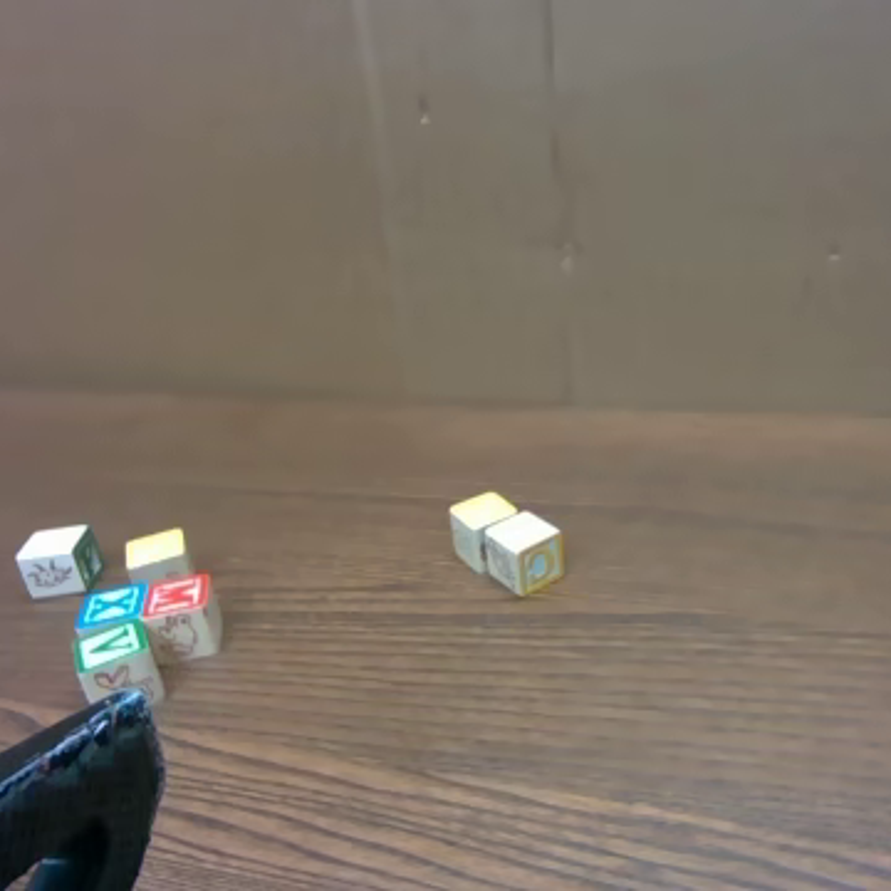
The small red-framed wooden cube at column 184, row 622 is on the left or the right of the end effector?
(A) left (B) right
(A)

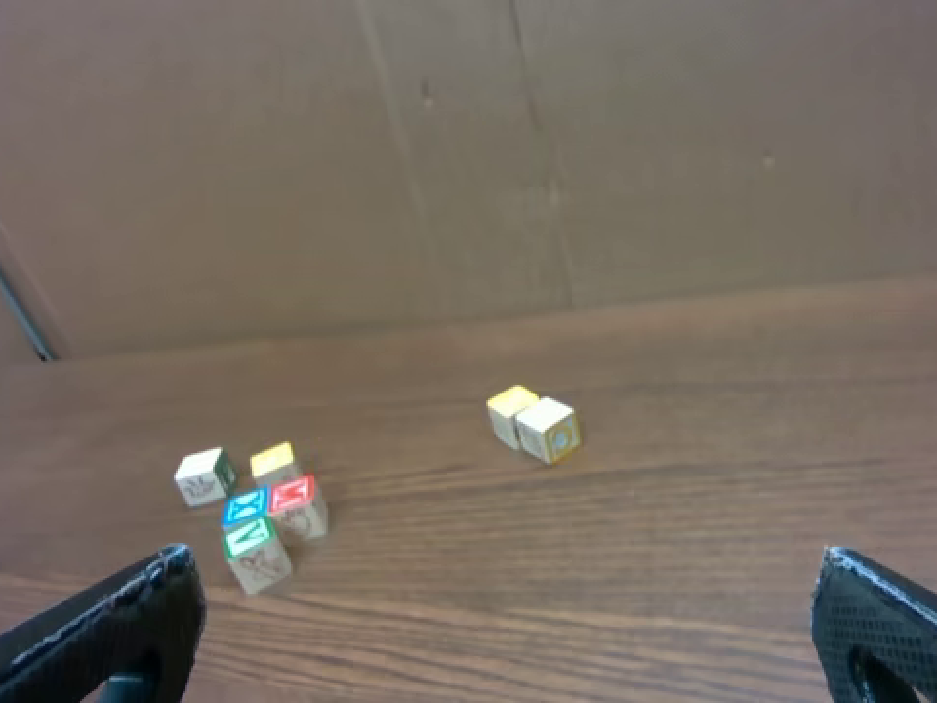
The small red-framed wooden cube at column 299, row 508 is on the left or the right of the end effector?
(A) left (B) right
(A)

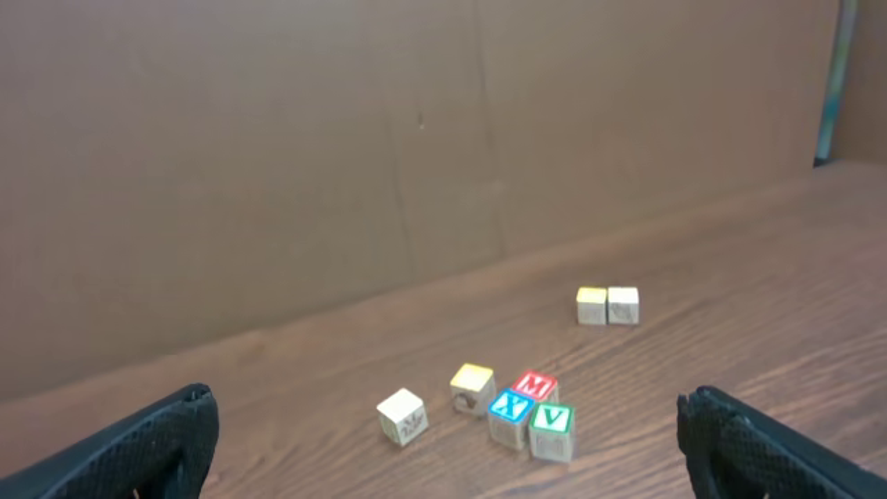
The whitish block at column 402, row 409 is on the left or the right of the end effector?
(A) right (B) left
(B)

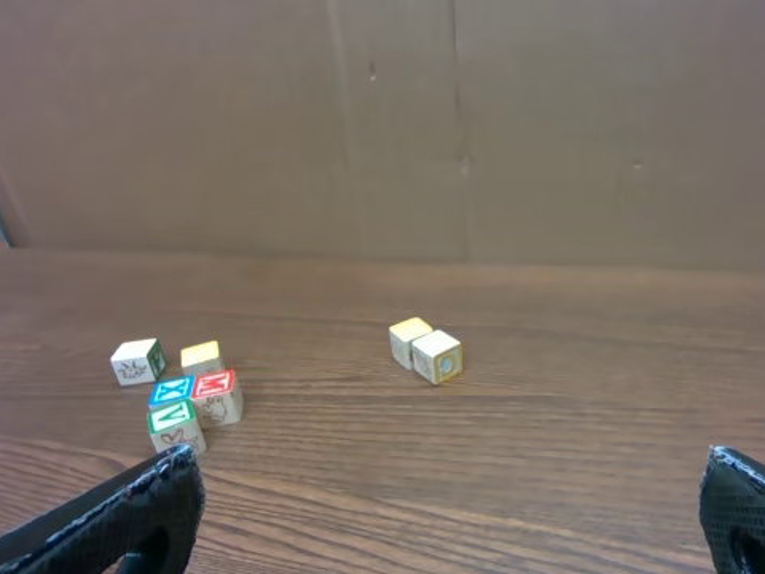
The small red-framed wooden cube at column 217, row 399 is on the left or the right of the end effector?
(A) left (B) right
(A)

